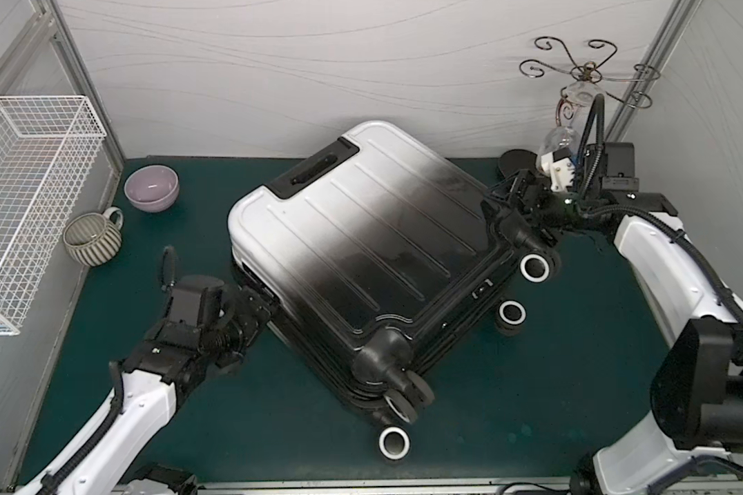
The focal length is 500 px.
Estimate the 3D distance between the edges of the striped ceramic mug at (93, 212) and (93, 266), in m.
0.12
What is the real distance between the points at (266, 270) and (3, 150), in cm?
45.4
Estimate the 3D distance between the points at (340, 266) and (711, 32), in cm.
80.2
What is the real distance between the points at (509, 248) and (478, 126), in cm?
49.1
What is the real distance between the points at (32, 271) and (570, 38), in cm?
102.3
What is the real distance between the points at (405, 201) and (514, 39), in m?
0.44
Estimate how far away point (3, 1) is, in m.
0.88
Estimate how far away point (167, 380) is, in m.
0.57
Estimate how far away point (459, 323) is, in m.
0.82
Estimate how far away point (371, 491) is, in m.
0.79
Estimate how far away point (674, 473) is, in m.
0.55
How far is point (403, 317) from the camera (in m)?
0.73
